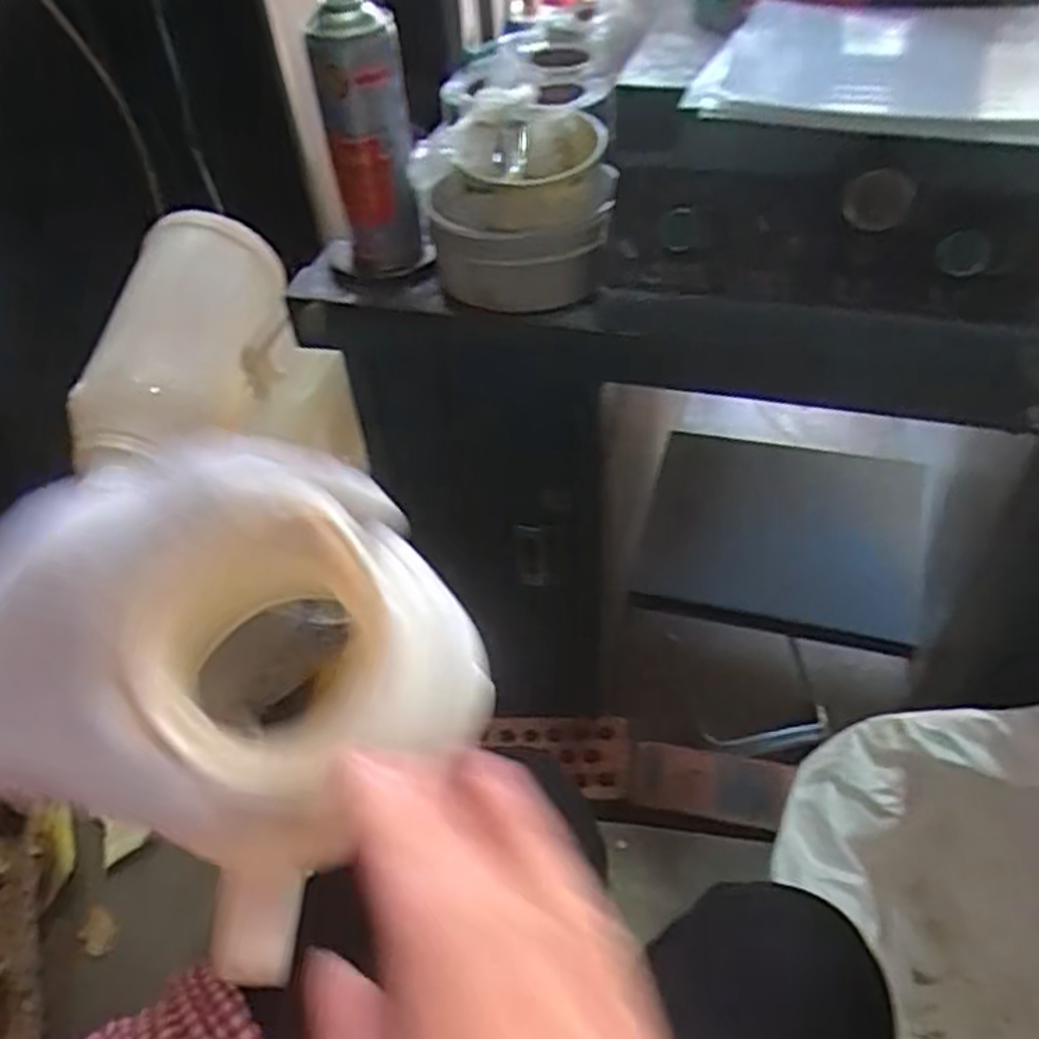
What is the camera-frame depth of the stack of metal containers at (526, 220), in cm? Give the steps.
Opposite edges: (513, 101), (513, 314)
Actual size across the view ~ 16.6 cm
Apparent size = 314 - 101 = 213 px
Focal length ~ 860 px
Depth = focal length * actual size / apparent size = 860 * 16.6 / 213 = 67.0 cm
